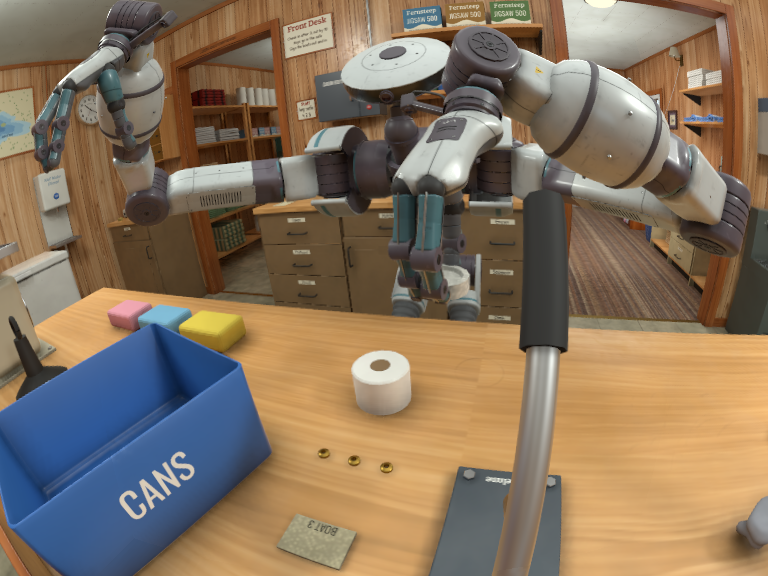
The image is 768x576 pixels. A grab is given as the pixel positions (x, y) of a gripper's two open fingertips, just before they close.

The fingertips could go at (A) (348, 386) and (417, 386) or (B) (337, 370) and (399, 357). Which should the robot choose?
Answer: A

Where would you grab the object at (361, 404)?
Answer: [[345, 390], [418, 382]]

